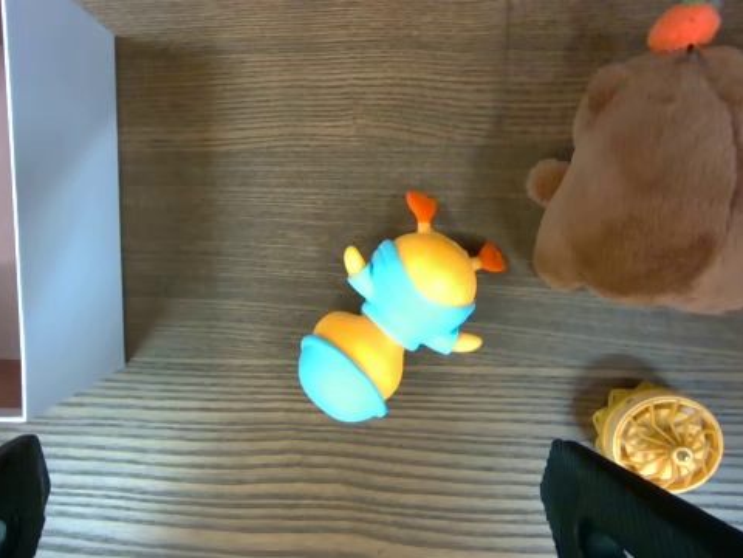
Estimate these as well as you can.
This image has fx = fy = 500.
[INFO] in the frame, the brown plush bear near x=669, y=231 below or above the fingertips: above
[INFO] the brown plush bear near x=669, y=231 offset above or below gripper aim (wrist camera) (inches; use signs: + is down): -0.4
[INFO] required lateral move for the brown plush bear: right
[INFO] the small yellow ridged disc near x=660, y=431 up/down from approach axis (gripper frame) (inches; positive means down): 3.8
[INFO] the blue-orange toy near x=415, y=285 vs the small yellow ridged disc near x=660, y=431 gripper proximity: blue-orange toy
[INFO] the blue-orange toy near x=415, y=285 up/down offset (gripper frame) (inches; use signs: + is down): 1.0
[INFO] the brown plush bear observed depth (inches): 7.2
